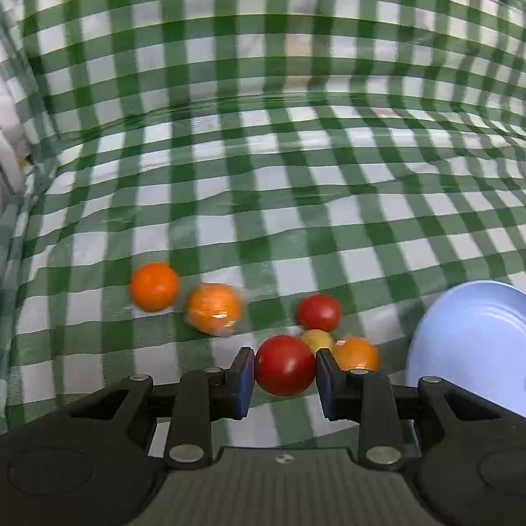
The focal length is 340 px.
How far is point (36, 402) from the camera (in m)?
0.195
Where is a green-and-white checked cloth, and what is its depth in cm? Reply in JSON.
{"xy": [377, 142], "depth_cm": 38.6}
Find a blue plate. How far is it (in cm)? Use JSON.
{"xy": [472, 339], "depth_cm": 26.2}
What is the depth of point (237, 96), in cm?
38.6
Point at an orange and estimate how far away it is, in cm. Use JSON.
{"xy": [155, 282], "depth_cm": 24.1}
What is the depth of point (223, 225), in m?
0.302
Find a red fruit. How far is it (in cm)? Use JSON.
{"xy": [285, 369], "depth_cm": 14.4}
